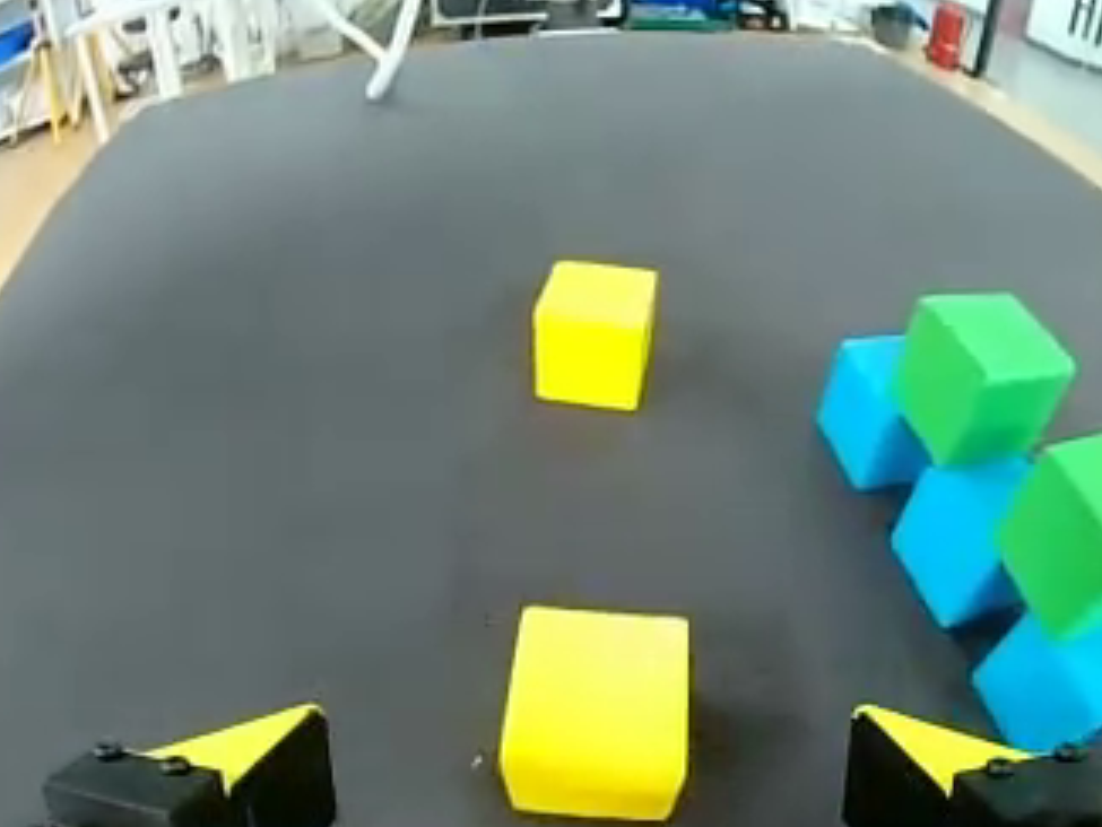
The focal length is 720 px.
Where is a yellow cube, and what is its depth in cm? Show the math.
Position in the image: (598, 713)
Opposite edges: (506, 707), (685, 721)
Size in the image = √((685 − 506)² + (721 − 707)²) = 180 px
Physical size ≈ 2.9 cm
Depth = focal length × physical size / size in the image = 720 × 2.9 / 180 = 11.6 cm
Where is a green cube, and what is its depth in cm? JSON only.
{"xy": [981, 381], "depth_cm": 13.6}
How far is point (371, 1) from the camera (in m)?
3.088
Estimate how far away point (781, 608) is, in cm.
16.2
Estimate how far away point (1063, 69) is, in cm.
304.3
